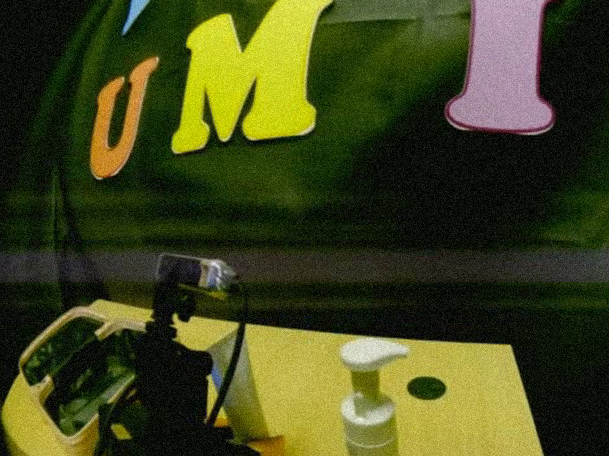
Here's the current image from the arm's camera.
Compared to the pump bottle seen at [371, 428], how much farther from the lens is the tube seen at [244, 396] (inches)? 2.9
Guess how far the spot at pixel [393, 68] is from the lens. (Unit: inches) 25.7
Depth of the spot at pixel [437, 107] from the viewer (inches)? 25.3
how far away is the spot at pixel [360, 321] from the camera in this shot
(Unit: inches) 31.2
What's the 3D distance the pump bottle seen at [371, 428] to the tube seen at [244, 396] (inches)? 5.4
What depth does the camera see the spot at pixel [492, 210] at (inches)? 26.0
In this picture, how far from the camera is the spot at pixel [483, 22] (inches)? 23.2
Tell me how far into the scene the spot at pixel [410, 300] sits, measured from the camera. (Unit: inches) 29.4
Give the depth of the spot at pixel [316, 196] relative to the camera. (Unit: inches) 30.0
